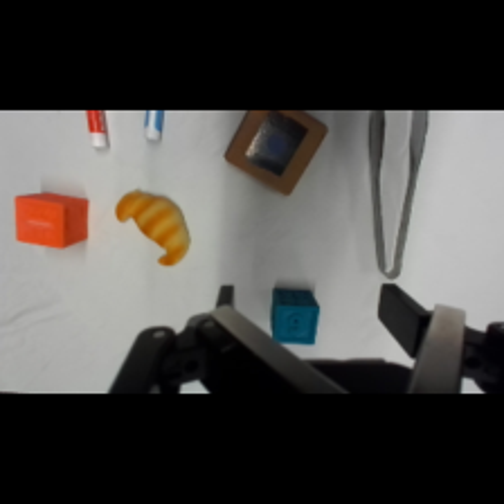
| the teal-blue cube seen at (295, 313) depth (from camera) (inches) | 13.8 |
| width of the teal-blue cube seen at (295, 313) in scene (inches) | 2.3 |
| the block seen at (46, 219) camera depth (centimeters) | 31.7 |
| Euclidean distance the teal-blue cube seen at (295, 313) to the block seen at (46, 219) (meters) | 0.321 |
